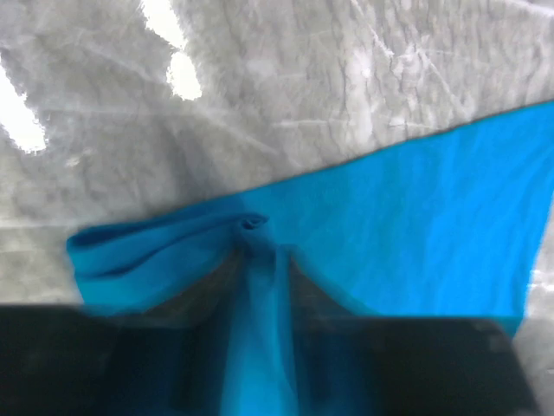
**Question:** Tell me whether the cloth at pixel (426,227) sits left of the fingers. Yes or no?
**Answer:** no

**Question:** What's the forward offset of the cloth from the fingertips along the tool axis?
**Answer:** 2.4 inches

